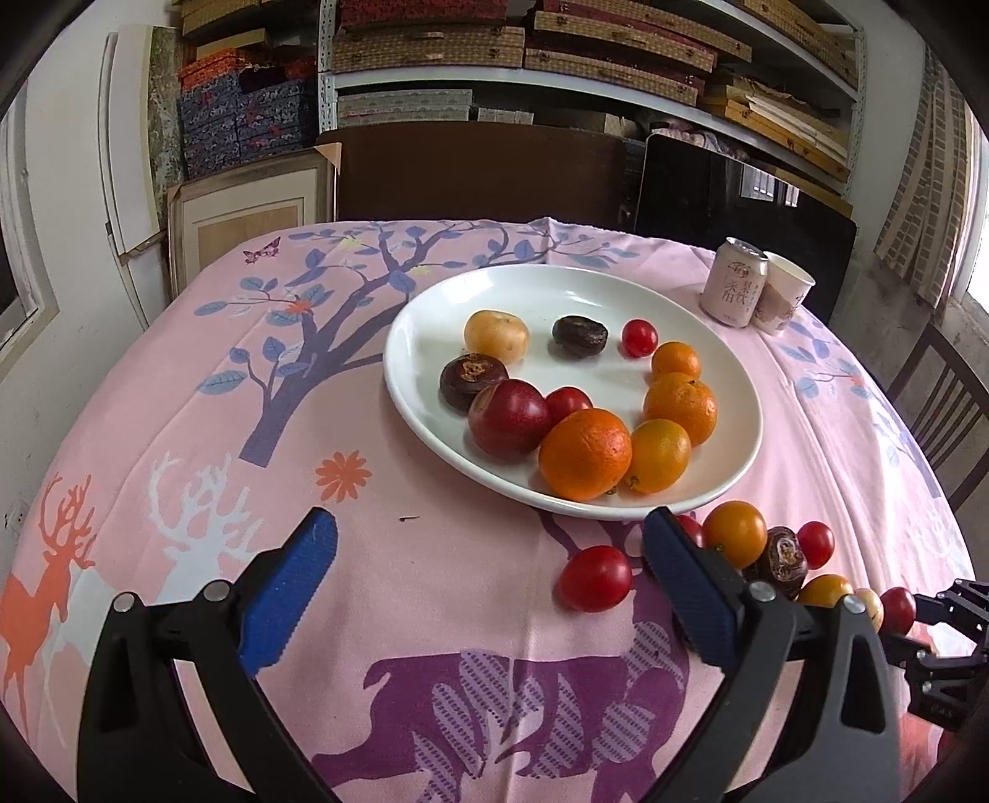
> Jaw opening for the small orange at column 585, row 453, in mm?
~44 mm.
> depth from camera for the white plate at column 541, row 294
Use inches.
~12.8 in.
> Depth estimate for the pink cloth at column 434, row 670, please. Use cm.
~12.9 cm.
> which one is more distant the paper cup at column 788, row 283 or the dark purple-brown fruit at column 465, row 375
The paper cup.
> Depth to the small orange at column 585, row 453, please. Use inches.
~6.3 in.
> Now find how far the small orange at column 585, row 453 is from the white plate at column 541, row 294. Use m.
~0.204 m.
